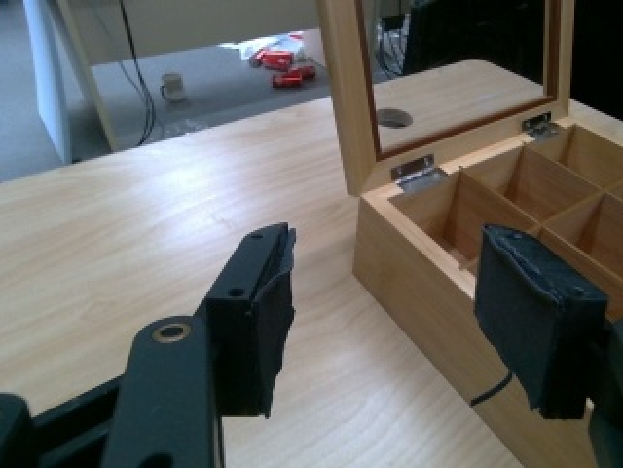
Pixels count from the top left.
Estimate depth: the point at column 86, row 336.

280 mm

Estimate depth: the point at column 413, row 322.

261 mm

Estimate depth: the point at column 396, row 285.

264 mm

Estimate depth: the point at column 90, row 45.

1376 mm

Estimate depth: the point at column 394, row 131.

281 mm

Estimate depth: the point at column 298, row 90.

2060 mm

